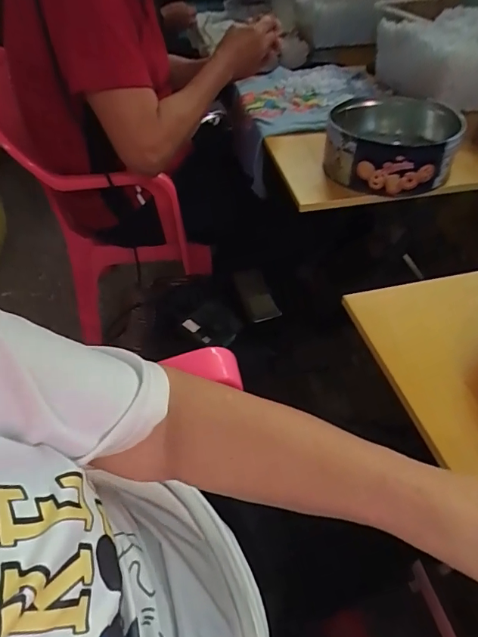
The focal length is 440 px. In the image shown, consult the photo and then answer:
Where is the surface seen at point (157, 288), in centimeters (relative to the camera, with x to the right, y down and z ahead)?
(-15.7, -5.9, 85.5)

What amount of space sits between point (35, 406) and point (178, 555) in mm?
166

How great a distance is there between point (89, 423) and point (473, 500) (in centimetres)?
21.2

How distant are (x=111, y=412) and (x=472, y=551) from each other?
0.208m

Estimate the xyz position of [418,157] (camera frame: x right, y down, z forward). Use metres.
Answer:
(0.243, -0.218, 0.600)

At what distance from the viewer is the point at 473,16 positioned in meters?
0.922

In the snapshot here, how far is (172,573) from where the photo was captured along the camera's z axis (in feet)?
1.024

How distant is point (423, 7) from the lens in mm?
1328

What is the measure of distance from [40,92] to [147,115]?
35.3 centimetres

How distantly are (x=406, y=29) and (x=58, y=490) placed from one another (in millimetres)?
1057

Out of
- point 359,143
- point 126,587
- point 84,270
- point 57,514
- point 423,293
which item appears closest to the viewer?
point 57,514

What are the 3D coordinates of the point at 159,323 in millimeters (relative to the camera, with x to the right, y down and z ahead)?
(-129, 7, 718)

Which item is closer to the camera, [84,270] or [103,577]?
[103,577]

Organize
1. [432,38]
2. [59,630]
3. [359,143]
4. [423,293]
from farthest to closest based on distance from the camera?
[432,38], [359,143], [423,293], [59,630]

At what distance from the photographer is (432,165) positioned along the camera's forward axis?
612 mm

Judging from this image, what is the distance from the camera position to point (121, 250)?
101.1 cm

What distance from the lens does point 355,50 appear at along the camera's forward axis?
1.451 m

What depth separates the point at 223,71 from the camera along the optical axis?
2.609 feet

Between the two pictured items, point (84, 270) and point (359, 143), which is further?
point (84, 270)

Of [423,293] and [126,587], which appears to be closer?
[126,587]

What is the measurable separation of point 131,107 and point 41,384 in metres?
0.607

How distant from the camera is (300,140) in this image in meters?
0.823

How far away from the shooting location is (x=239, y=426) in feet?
0.969
